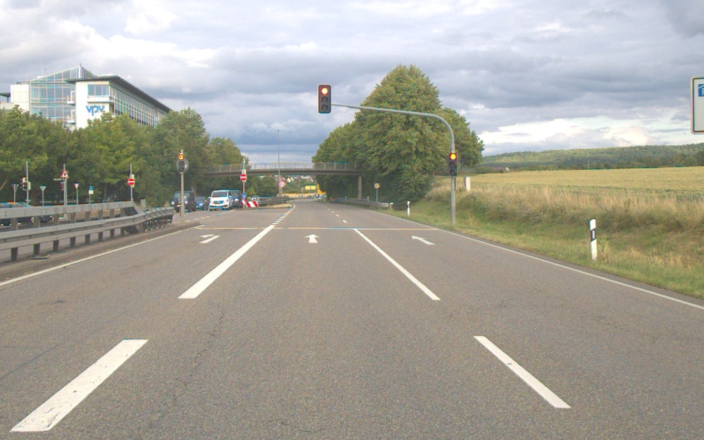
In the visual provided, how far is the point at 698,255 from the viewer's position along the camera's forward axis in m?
20.0

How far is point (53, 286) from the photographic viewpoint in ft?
41.9

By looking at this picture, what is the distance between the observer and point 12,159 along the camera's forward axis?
77255 mm

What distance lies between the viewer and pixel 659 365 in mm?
7285

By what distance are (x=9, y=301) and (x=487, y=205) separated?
36640mm

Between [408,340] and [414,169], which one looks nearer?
[408,340]

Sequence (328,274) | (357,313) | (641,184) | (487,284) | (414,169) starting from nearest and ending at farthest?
(357,313) → (487,284) → (328,274) → (641,184) → (414,169)

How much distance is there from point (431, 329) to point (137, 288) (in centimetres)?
547

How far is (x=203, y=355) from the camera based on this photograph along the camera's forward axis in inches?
294

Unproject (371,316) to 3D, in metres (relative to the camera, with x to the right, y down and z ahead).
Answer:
(0.24, 1.14, 9.93)

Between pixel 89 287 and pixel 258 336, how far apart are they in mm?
5190

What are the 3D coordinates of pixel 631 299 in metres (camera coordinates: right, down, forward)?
(4.16, 1.13, 12.01)

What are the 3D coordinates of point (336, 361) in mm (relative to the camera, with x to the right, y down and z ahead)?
(-143, 1221, 7272)

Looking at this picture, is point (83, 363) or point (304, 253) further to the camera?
point (304, 253)

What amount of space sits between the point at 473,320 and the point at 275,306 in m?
2.65

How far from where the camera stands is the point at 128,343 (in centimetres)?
795

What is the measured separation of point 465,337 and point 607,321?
2.31 meters

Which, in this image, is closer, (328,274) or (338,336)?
(338,336)

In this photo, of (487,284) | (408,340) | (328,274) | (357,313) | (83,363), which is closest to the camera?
(83,363)

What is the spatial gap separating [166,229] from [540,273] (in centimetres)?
1766

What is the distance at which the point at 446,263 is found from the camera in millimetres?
17763

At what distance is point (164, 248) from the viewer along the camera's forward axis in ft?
70.6

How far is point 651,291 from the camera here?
1285cm
